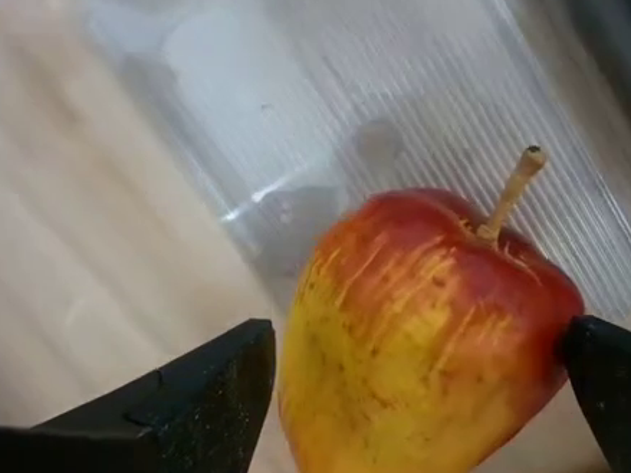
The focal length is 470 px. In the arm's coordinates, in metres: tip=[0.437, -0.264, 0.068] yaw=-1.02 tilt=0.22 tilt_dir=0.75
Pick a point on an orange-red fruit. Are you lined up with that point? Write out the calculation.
Orange-red fruit: at (421, 345)
Going straight down, the gripper lands at: (427, 330)
Gap right in the image ≈ -0.002 m
Gap up in the image ≈ 0.004 m
Image right, in the arm's axes = (cos(yaw), sin(yaw)) = (cos(-1.02), sin(-1.02)) = (0.523, -0.852)
Image up, in the arm's axes = (-sin(yaw), cos(yaw)) = (0.852, 0.523)
Move = gap right × image right + gap up × image up = -0.002 × (0.523, -0.852) + 0.004 × (0.852, 0.523) = (0.002, 0.004) m
Target = tip + move = (0.437, -0.264) + (0.002, 0.004) = (0.439, -0.260) m
Length of the move = √(0.002² + 0.004²) = 0.004 m
Lined up (within 0.02 m)? 0.004 < 0.02, so yes
